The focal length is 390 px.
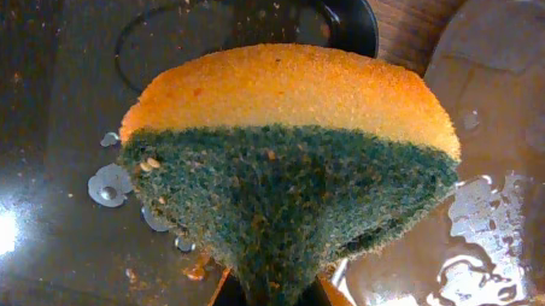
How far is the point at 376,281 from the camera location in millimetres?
239

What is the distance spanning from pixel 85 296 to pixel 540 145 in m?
0.28

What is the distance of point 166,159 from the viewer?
2.66 inches

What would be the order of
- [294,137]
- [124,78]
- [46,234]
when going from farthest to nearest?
[46,234] > [124,78] > [294,137]

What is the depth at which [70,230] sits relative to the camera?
220mm

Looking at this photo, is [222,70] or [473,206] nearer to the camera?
[222,70]

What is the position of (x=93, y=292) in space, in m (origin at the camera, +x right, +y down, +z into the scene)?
(-0.106, 0.082, 0.236)

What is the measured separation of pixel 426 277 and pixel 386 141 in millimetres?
206

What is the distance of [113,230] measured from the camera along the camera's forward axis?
22.1cm

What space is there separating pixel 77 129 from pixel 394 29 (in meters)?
0.17

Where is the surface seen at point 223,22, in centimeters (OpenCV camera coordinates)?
(-2.3, -6.2, 18.3)

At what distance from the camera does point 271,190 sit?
66mm

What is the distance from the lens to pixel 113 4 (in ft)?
0.58

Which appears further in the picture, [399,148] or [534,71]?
[534,71]

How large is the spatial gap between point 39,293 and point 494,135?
0.901ft

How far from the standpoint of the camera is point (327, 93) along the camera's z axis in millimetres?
66

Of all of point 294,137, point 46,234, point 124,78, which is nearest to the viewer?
point 294,137

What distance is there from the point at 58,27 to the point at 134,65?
3.8 cm

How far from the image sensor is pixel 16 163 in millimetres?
205

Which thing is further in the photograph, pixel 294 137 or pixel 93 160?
pixel 93 160

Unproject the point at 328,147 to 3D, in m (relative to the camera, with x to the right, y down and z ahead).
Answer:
(0.009, -0.001, 0.063)

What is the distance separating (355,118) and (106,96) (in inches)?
6.40

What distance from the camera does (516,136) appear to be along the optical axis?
0.686ft
